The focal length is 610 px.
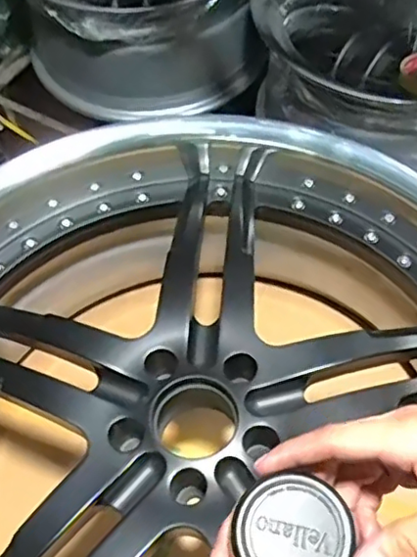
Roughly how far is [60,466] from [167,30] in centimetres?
70.7

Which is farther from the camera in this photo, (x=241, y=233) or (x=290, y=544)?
(x=241, y=233)

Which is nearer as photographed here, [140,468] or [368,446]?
[368,446]

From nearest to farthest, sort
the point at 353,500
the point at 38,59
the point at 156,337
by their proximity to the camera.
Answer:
the point at 353,500 < the point at 156,337 < the point at 38,59

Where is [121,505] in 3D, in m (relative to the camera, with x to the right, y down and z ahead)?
(-0.068, 0.179, 0.468)

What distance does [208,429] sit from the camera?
2.248ft

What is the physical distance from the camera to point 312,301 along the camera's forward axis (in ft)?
2.577

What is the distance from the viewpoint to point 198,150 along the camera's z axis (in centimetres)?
66.7

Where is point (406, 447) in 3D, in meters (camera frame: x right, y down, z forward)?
(0.102, 0.087, 0.304)

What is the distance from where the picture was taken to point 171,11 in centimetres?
101.3

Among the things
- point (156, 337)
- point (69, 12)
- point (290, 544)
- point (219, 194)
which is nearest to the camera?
point (290, 544)

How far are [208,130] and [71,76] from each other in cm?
62.6

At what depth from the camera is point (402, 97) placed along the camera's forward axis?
0.857 meters

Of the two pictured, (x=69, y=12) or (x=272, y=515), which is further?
(x=69, y=12)

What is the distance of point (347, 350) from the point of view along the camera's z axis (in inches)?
20.55

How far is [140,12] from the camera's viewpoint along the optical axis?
101.5 centimetres

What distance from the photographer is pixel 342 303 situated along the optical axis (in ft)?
2.475

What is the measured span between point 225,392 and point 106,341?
111mm

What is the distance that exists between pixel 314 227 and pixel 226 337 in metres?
0.183

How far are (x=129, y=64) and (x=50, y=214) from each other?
0.522 metres

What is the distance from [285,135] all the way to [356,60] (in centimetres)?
36.4

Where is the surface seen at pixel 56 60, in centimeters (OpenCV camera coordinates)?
(-27.6, -39.2, 120.1)

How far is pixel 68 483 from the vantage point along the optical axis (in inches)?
18.51
